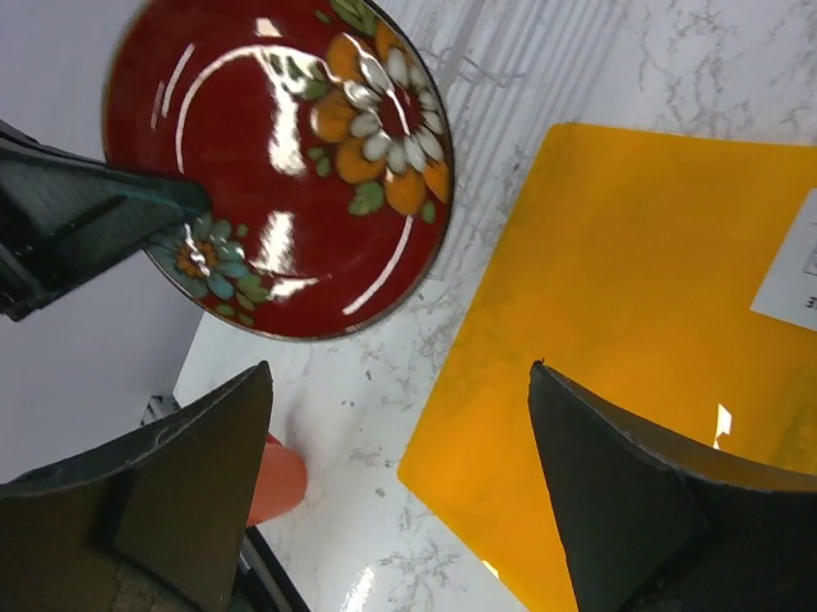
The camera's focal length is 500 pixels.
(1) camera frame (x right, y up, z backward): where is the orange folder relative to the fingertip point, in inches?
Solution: (6.1, 2.5, -6.8)
